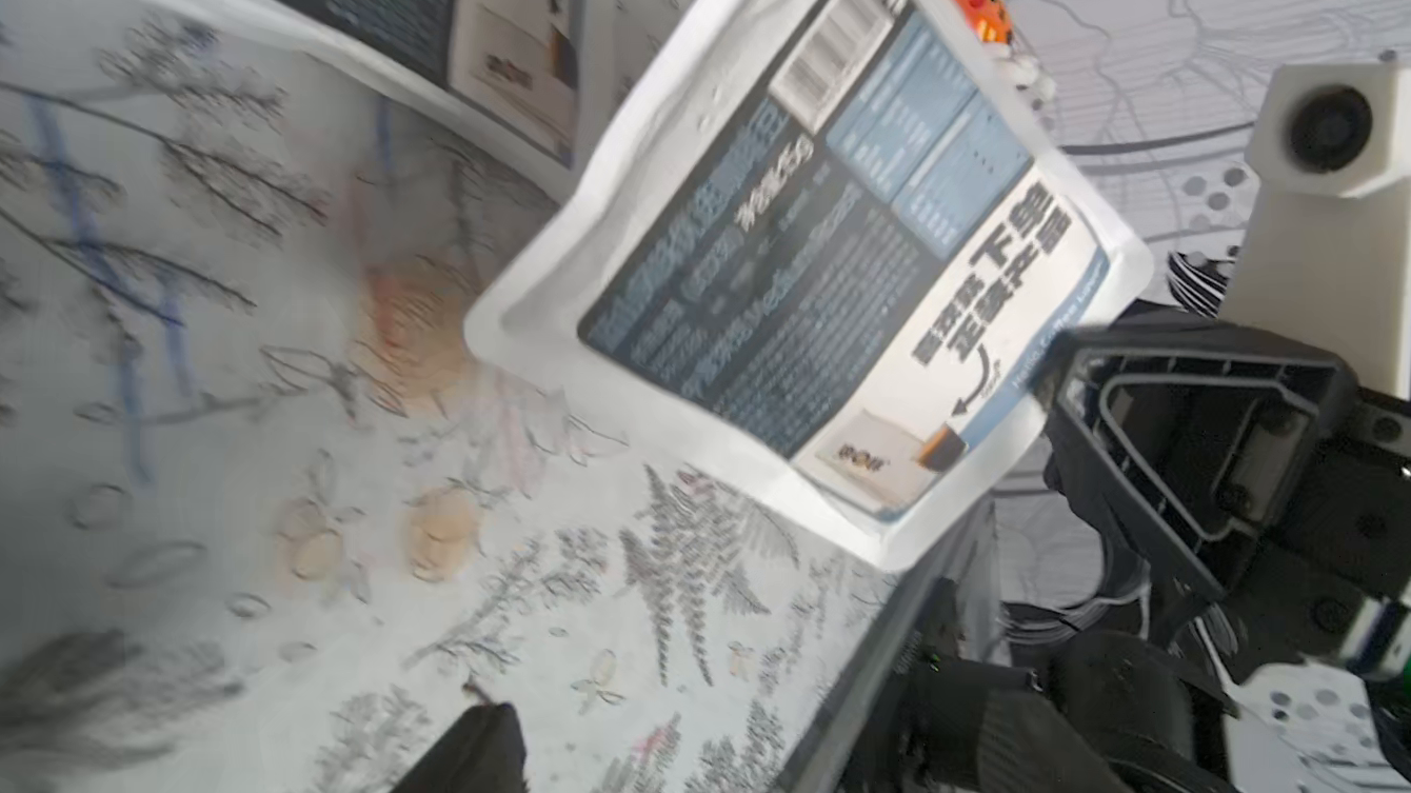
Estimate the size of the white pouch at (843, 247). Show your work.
Actual span ~ 9.2 cm
Endpoints: (690, 461), (984, 53)
Span in pixels = sqrt((984 - 690)**2 + (461 - 53)**2) = 503 px
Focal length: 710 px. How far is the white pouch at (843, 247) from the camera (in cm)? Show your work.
Distance from the camera = focal length * actual span / span in pixels = 710 * 9.2 / 503 = 13.0 cm
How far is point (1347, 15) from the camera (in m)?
0.54
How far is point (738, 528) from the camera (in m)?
0.26
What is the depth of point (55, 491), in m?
0.09
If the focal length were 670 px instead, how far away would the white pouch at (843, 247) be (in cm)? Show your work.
Distance from the camera = focal length * actual span / span in pixels = 670 * 9.2 / 503 = 12.3 cm
